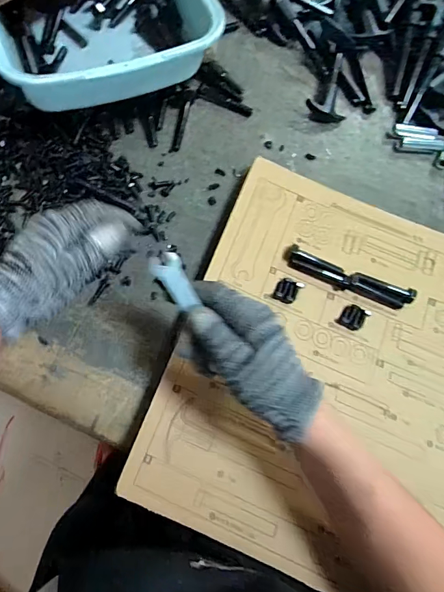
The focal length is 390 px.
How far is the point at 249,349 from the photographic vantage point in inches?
11.32

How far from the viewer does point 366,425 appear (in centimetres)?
41.5

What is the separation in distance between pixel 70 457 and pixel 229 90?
0.969 meters

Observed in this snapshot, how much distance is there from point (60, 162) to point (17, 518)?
3.166 ft

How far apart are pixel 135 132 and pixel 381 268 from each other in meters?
0.327

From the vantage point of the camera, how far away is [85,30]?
43.2 centimetres

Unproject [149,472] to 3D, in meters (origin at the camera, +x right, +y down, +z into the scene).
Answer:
(-0.070, 0.158, 0.348)

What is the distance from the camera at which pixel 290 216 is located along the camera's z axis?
1.496 feet

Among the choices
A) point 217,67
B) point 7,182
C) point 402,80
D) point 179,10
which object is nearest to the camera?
point 7,182

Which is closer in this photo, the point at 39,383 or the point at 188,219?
the point at 39,383

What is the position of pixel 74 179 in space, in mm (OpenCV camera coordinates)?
(-173, -135, 416)

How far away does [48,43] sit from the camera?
1.365 ft

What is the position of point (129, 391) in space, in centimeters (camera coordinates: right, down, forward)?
(-10.0, 9.7, 38.9)

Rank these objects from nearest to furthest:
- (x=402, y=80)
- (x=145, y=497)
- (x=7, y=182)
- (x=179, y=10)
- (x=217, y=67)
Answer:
(x=145, y=497)
(x=7, y=182)
(x=179, y=10)
(x=217, y=67)
(x=402, y=80)

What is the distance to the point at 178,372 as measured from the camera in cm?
37.5

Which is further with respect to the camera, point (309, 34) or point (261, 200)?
point (309, 34)

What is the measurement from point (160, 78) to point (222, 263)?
21.2 centimetres

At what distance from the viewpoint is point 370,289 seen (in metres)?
0.442

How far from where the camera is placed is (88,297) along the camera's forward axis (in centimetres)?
39.9

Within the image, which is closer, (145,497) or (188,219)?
(145,497)

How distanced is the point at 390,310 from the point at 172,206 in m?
0.259

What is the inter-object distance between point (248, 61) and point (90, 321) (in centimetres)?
40.9

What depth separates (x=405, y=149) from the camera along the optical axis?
21.13 inches
